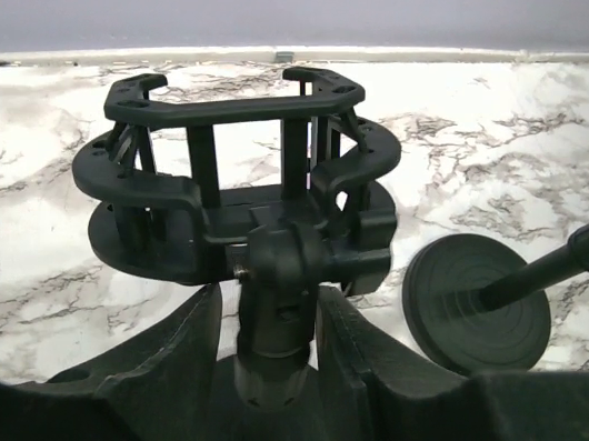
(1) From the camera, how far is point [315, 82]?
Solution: around 15.6 centimeters
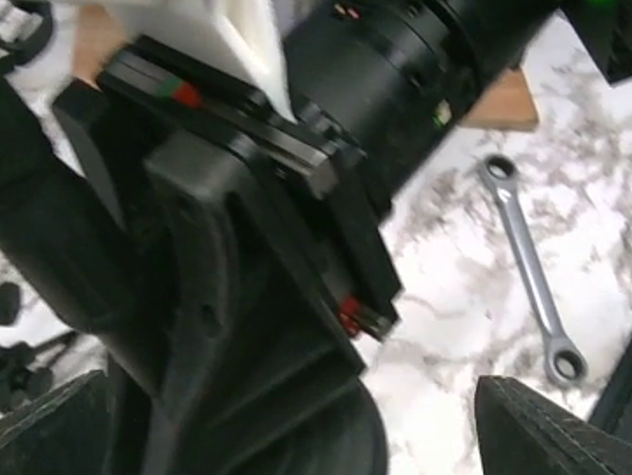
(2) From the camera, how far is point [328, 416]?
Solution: around 22.8 centimeters
